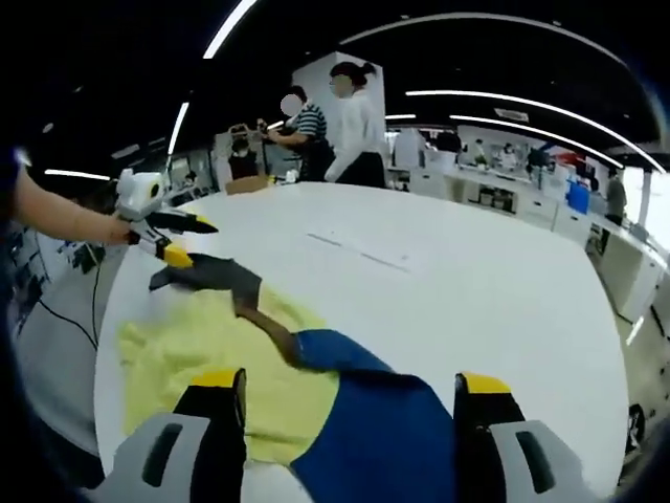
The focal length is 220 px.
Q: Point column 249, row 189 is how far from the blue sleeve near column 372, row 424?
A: 56.1 inches
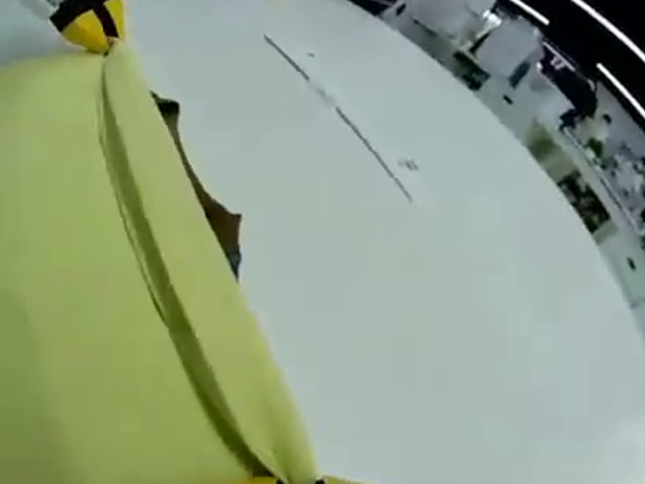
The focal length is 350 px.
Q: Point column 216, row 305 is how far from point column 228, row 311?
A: 0.2 inches
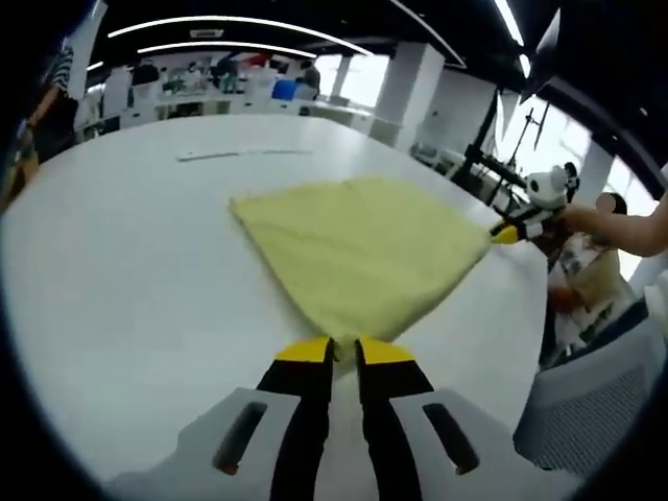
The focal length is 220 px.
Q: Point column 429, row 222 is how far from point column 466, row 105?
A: 191.9 inches
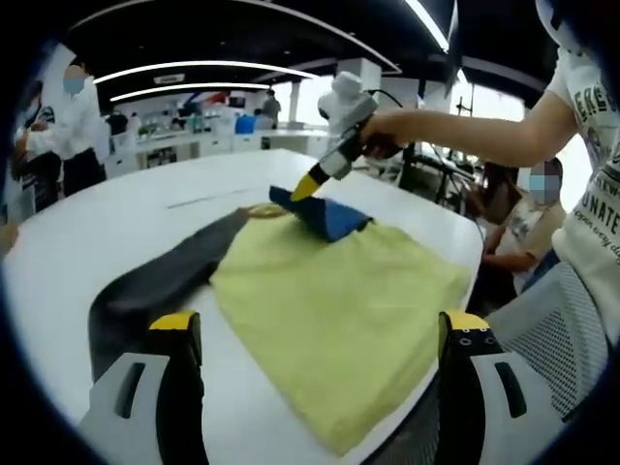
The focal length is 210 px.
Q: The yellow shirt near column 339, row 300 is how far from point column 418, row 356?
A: 4.6 inches
